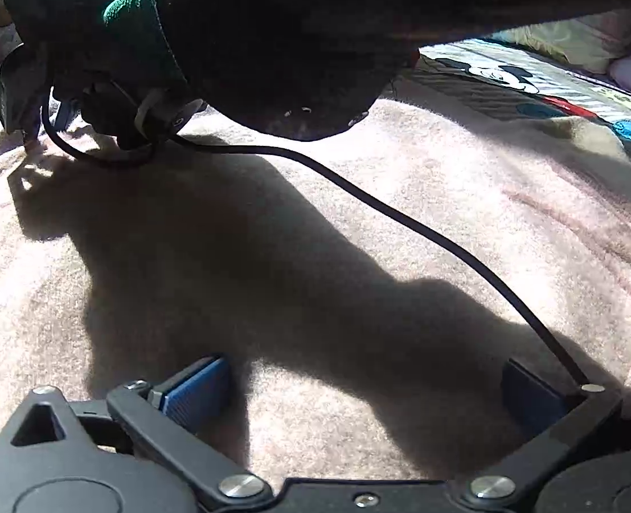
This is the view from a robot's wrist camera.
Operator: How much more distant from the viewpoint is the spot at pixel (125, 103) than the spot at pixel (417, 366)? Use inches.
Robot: 3.3 inches
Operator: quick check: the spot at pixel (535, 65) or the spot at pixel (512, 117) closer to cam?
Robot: The spot at pixel (512, 117)
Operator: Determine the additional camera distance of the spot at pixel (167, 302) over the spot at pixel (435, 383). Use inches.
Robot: 0.9 inches
